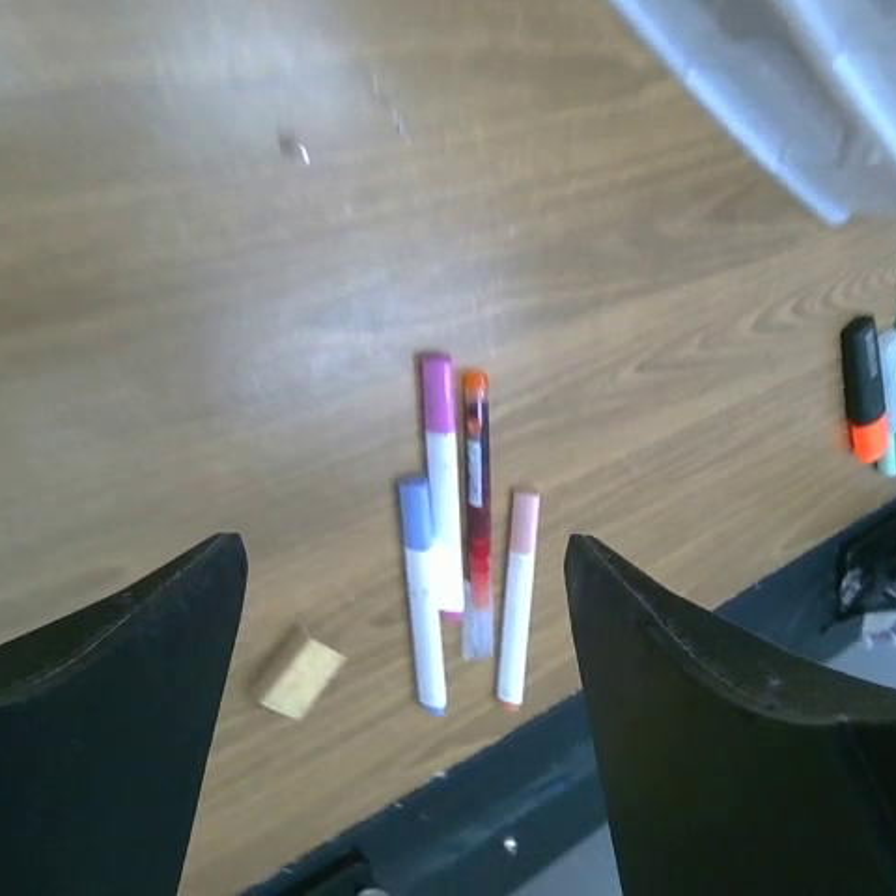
Would the highlighters at (874, 392) have to move rightward in the image to sit directly above or below the tan eraser at (299, 672)?
no
In photo terms, if a rope tied to the tan eraser at (299, 672) is pulled leftwards, does the tan eraser at (299, 672) move away from the centre or toward the centre?
away from the centre
With equal real widths, which would appear narrower in the image: the tan eraser at (299, 672) or the highlighters at (874, 392)?
the highlighters
Advising a photographer using on-camera flash on two matching objects: which risks being underexposed, the highlighters at (874, 392) or the tan eraser at (299, 672)?
the highlighters
